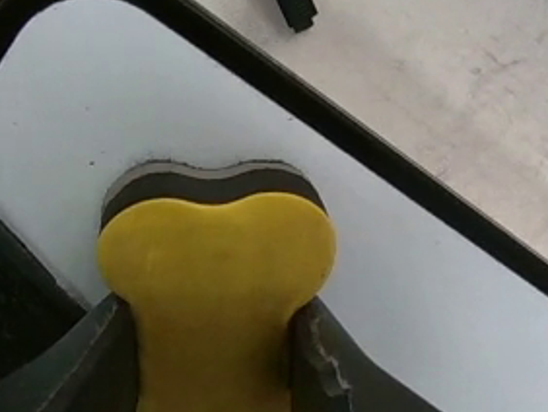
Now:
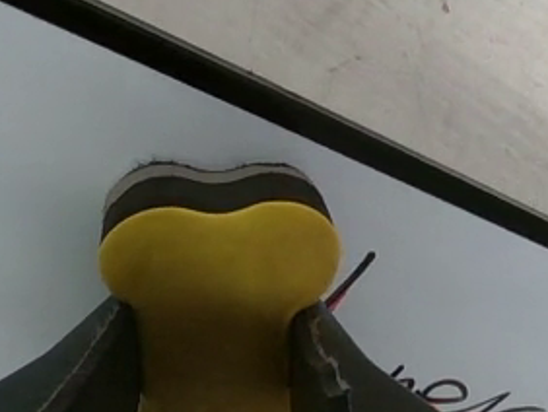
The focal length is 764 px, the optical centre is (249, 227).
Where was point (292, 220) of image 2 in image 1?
moved
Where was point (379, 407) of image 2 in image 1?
on the gripper
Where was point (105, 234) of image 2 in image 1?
moved
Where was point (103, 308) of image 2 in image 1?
on the gripper
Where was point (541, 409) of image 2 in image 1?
out of view
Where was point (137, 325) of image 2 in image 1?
on the gripper
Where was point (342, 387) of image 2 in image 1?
on the gripper
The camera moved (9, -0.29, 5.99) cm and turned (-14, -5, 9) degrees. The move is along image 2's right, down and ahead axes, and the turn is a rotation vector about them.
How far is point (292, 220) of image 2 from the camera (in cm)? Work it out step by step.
In image 1: it moved, so can't triangulate
Estimated depth ~ 12.5 cm
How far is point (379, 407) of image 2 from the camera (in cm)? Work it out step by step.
In image 1: it moves with the camera, so can't triangulate
Estimated depth ~ 9.2 cm
